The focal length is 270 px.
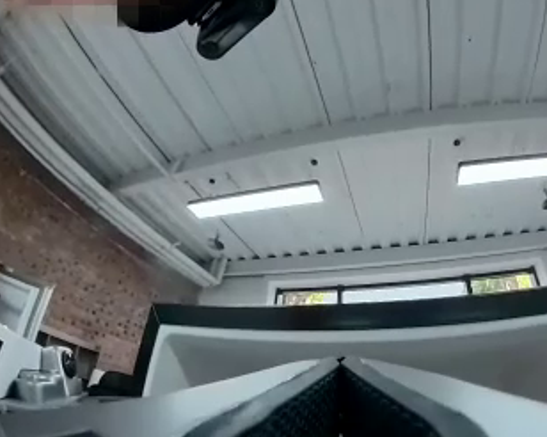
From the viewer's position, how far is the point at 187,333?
24.3 cm

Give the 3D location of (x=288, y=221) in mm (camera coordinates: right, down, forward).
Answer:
(161, 28, 2948)

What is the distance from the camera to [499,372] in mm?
144

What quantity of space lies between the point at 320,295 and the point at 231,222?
149.5 cm

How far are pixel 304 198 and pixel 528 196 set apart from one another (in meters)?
2.25

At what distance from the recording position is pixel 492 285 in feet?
8.19

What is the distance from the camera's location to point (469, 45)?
1.15 meters

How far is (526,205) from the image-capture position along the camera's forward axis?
78.23 inches

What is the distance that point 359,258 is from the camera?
10.393 feet

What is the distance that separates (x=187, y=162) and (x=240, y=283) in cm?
209.8

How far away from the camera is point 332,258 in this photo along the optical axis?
333.4 cm

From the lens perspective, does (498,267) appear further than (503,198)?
Yes

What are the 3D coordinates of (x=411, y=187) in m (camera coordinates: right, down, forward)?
(1.219, -0.292, 2.178)

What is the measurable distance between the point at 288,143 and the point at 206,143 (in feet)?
2.42

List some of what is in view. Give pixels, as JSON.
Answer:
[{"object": "brick wall", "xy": [71, 254]}]

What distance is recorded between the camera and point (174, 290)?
143.65 inches

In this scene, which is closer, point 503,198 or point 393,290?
point 503,198
